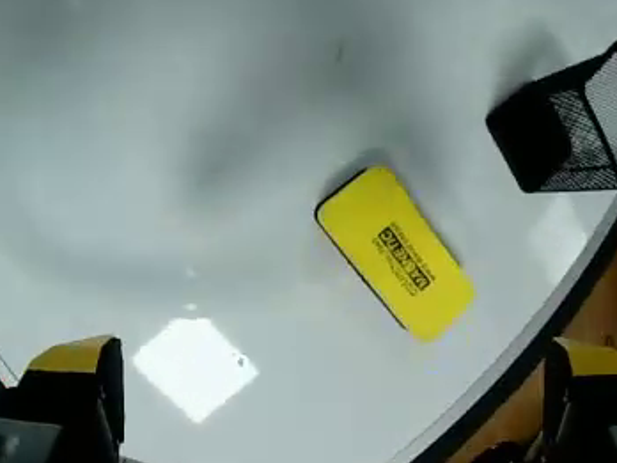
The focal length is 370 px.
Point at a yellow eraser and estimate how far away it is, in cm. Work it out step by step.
Pixel: (369, 219)
Endpoints: (365, 280), (431, 229)
Size in the image = √((431 - 365)² + (280 - 229)²) = 83 px
Real size ≈ 5.0 cm
Distance from the camera = focal length · real size / size in the image = 370 · 5.0 / 83 = 22.3 cm
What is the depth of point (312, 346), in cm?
22.3
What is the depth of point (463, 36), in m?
0.261
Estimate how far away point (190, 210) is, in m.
0.211
